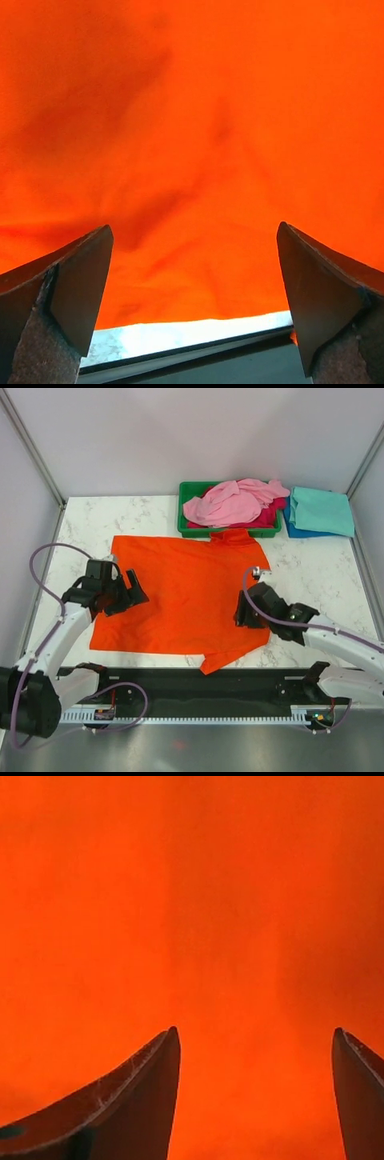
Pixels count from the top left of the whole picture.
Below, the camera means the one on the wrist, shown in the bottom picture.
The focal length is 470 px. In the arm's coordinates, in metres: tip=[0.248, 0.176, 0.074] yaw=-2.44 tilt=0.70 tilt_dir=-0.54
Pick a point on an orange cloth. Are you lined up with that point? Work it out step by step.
Orange cloth: at (217, 869)
Where the gripper would land if it went straight down: (290, 1000)
Gap right in the picture ≈ -0.032 m
Gap up in the picture ≈ 0.055 m
Picture right, in the arm's axes = (cos(yaw), sin(yaw)) = (cos(-2.44), sin(-2.44)) = (-0.764, -0.645)
Picture up, in the arm's axes = (-sin(yaw), cos(yaw)) = (0.645, -0.764)
Move = gap right * picture right + gap up * picture up = -0.032 * (-0.764, -0.645) + 0.055 * (0.645, -0.764) = (0.060, -0.021) m
Target = tip + move = (0.248, 0.176) + (0.060, -0.021) = (0.308, 0.155) m
Distance to move = sqrt(0.060^2 + (-0.021)^2) = 0.064 m
Lined up (within 0.02 m)? 0.064 >= 0.02, so no
